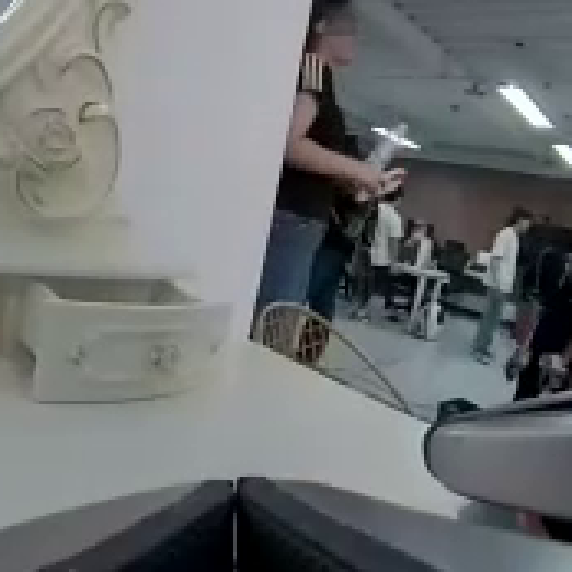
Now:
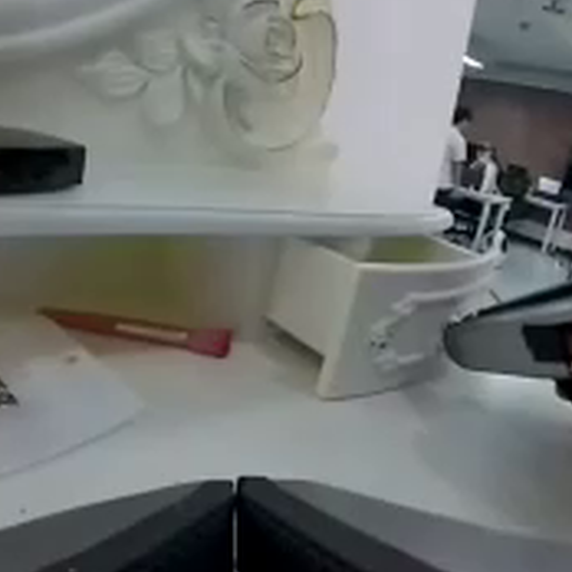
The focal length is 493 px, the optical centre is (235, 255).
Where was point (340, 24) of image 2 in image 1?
[119, 126]
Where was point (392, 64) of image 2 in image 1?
[193, 150]
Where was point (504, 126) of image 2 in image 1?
[440, 203]
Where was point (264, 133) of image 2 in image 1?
[54, 207]
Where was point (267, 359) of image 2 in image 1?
[12, 369]
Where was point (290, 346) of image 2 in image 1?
[30, 361]
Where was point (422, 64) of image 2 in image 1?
[233, 152]
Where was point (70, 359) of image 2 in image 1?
out of view
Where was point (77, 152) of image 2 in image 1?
out of view
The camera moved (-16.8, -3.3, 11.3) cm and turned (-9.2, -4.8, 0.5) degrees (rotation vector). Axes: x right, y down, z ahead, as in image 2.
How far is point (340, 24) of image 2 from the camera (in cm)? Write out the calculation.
In image 1: (119, 126)
Lens distortion: too large to triangulate
Estimated depth: about 40.4 cm
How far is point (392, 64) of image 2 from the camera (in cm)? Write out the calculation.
In image 1: (193, 150)
Lens distortion: too large to triangulate
Estimated depth: about 48.5 cm
